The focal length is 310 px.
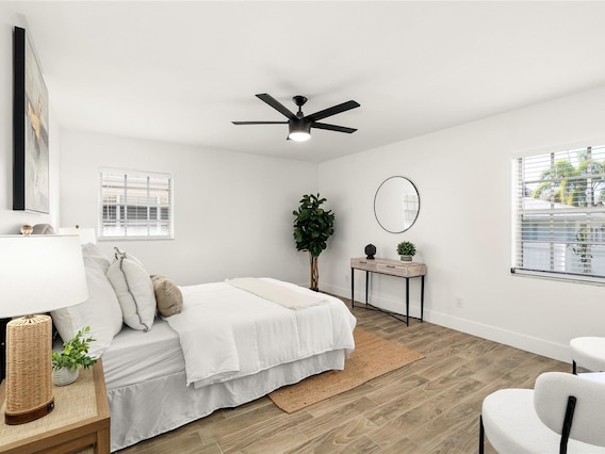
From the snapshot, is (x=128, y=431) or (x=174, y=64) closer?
(x=128, y=431)

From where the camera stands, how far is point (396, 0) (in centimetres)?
172

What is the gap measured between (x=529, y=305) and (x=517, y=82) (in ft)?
7.28

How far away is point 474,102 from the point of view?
3.13m

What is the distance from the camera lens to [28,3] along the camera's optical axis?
184 centimetres

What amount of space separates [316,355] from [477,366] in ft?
5.12

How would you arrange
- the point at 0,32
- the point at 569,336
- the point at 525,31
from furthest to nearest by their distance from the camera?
the point at 569,336
the point at 525,31
the point at 0,32

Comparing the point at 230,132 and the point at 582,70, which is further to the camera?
the point at 230,132

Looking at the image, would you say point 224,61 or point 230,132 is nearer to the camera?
point 224,61

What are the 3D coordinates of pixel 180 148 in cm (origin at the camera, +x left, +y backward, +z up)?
(187, -492, 121)

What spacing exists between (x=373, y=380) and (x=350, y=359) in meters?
0.42

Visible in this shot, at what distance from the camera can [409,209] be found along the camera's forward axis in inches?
177

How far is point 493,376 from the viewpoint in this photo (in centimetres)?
271

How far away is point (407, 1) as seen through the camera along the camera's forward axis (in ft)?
5.67

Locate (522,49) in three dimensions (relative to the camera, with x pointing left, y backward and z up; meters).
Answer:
(-1.56, -2.16, 1.26)

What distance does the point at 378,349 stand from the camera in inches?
132

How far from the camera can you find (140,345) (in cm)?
202

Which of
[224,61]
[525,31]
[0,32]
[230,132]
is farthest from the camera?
[230,132]

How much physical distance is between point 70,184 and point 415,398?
15.4 feet

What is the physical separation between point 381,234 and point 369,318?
4.33 feet

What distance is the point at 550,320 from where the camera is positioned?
3.05 metres

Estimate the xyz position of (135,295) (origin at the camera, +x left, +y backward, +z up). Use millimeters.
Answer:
(1138, -2201, -472)

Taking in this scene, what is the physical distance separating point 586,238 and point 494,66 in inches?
74.3
